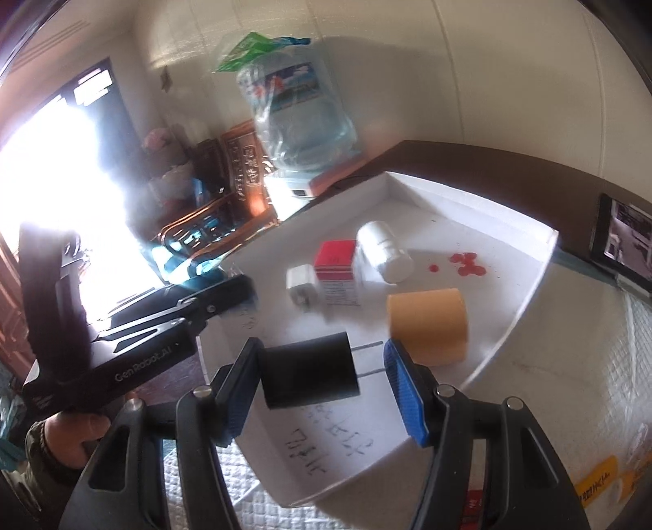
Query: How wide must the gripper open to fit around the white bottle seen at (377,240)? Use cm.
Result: 3.1 centimeters, roughly.
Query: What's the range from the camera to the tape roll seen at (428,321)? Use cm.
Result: 13.5 centimeters, roughly.
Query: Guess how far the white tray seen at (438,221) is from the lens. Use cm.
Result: It's roughly 27.9 centimeters from the lens.
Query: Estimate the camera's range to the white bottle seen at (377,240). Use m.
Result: Depth: 0.223 meters.
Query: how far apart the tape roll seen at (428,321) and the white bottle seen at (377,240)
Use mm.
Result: Roughly 106 millimeters in a straight line.
